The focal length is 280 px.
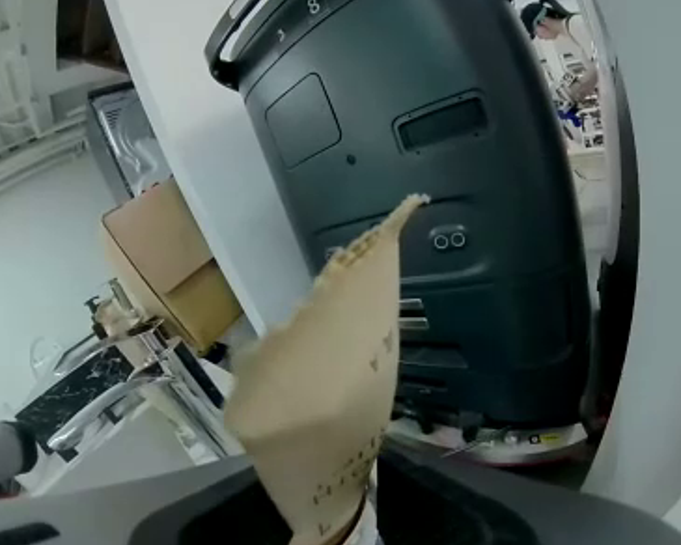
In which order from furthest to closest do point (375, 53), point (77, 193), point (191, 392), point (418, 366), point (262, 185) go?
point (77, 193) → point (262, 185) → point (418, 366) → point (375, 53) → point (191, 392)

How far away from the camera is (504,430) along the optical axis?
0.49 meters

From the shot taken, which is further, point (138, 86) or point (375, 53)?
point (138, 86)

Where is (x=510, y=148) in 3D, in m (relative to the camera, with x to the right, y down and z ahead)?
(0.216, -0.163, 0.322)

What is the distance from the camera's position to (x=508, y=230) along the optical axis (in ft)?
1.18

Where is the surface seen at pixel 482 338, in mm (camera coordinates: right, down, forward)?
(244, 109, 444)

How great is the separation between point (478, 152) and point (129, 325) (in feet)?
1.75

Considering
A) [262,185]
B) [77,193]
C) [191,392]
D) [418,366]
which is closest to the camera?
[191,392]

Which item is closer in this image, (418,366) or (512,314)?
(512,314)

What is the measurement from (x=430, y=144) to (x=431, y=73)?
0.306 feet

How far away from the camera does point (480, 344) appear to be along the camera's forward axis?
449 millimetres

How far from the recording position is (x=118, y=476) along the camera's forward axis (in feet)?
0.88

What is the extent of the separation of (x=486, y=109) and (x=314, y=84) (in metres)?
0.26

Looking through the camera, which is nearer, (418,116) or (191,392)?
(191,392)

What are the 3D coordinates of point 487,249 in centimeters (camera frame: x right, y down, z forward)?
(21.2, -3.7, 38.3)

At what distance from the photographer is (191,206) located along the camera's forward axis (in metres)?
0.71

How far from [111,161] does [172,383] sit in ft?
5.31

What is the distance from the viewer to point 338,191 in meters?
0.48

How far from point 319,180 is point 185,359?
387 mm

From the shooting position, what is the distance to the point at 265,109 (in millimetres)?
498

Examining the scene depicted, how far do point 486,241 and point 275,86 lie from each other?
1.443 ft

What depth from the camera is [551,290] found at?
372 mm

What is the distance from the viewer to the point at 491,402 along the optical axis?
486 millimetres
